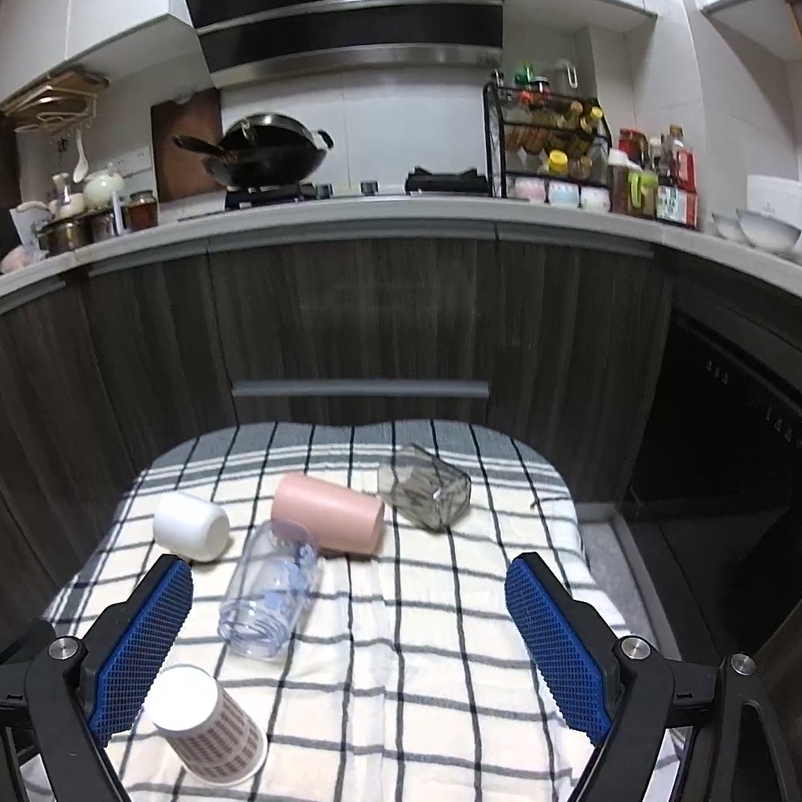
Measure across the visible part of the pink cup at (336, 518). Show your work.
True size ≈ 11.3 cm
Endpoints: (274, 499), (381, 533)
Apparent size = √((381 - 274)² + (533 - 499)²) = 112 px
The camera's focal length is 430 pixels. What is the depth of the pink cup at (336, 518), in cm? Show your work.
Depth = focal length × true size / apparent size = 430 × 11.3 / 112 = 43.4 cm
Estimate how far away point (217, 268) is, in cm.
83.8
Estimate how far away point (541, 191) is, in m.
0.893
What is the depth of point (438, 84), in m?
0.972
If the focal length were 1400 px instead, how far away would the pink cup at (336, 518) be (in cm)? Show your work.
Depth = focal length × true size / apparent size = 1400 × 11.3 / 112 = 141.3 cm
